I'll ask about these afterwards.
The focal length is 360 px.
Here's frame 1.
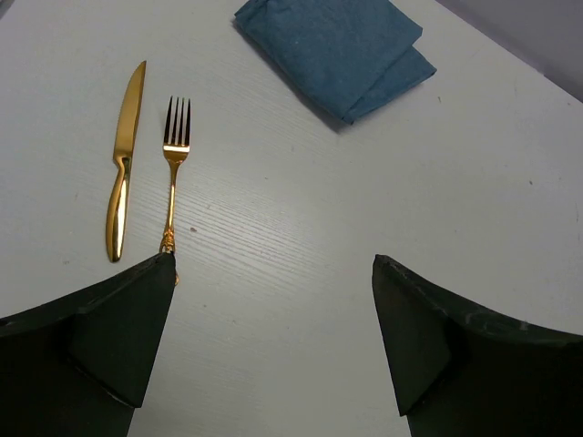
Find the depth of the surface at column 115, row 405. Looking through the camera, the surface at column 115, row 405 is about 99mm away.
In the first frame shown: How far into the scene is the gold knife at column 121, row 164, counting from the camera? The camera sees the gold knife at column 121, row 164 at a depth of 359mm.
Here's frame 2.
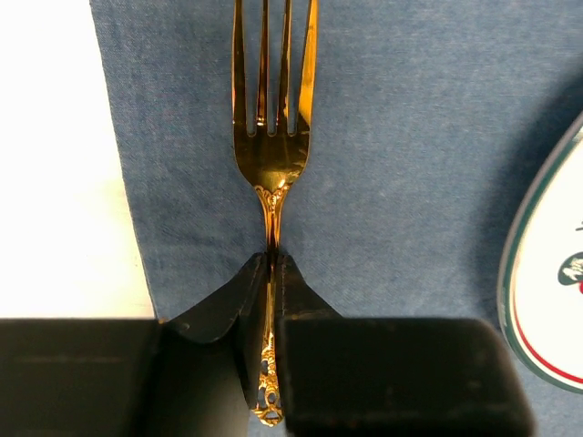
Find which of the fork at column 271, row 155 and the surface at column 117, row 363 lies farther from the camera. Between the fork at column 271, row 155 and the surface at column 117, row 363, the one lying at greater depth is the fork at column 271, row 155.
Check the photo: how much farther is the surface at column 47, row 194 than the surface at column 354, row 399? Along the optical axis, the surface at column 47, row 194 is offset behind the surface at column 354, row 399 by 105mm.
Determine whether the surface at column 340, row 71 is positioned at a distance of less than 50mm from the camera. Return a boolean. False
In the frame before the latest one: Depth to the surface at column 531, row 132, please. The camera depth at the surface at column 531, row 132 is 585mm.
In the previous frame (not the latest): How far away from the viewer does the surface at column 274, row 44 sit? The surface at column 274, row 44 sits 415mm from the camera.
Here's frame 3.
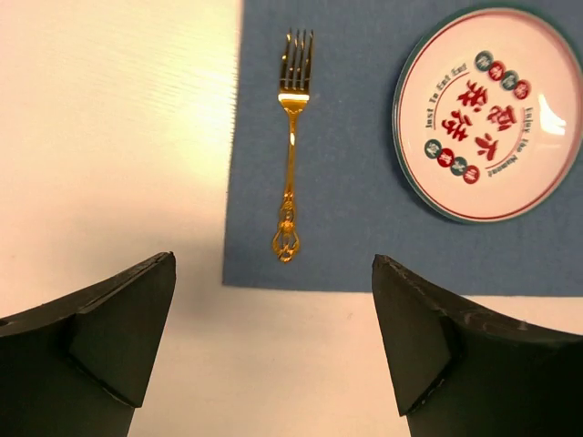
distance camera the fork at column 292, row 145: The fork at column 292, row 145 appears at a camera distance of 326mm.
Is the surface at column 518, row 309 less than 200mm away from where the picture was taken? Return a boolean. False
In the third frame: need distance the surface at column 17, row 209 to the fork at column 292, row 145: distance from the surface at column 17, row 209 to the fork at column 292, row 145 is roughly 247mm
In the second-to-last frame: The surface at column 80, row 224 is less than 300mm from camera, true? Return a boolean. True
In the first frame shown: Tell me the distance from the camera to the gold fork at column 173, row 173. In camera coordinates, the gold fork at column 173, row 173 has a depth of 376mm.
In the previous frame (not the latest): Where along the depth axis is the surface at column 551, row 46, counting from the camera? The distance between the lens and the surface at column 551, row 46 is 114mm.
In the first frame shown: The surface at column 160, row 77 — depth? Measured from the camera, the surface at column 160, row 77 is 391mm away.
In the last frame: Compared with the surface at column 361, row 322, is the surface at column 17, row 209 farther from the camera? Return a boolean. False
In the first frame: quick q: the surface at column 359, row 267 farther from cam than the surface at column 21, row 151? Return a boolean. True
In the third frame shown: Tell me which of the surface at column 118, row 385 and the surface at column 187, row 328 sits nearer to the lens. Comparing the surface at column 118, row 385 and the surface at column 187, row 328, the smaller distance from the camera belongs to the surface at column 118, row 385.
